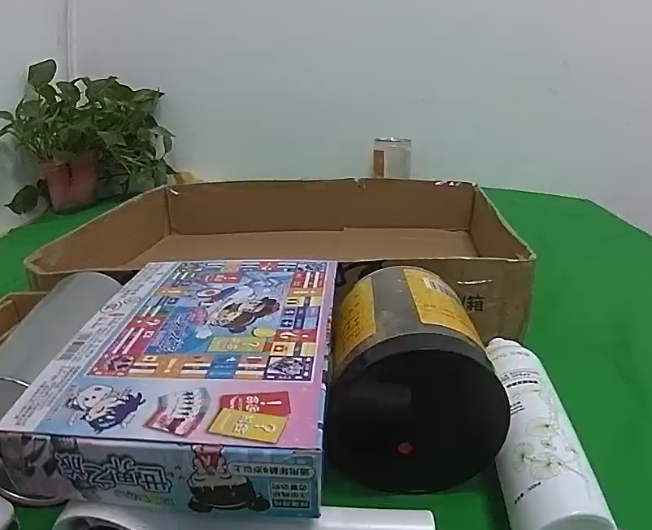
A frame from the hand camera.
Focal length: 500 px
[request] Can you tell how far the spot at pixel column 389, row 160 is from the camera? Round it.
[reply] 44 inches
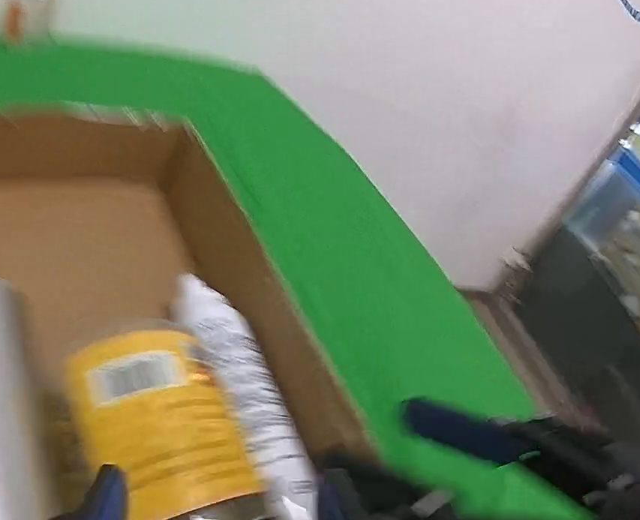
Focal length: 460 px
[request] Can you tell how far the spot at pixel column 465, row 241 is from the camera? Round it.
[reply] 71 inches
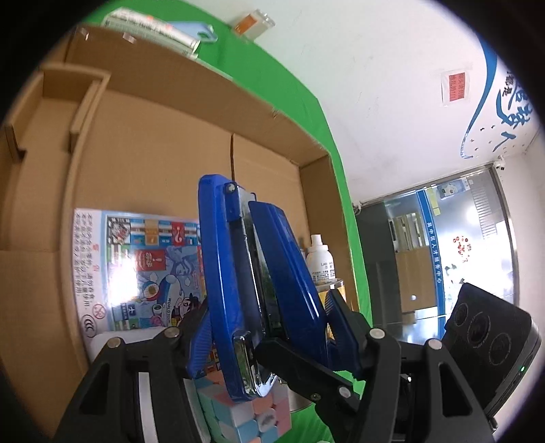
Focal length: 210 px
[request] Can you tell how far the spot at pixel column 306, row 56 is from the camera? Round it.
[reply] 22 inches
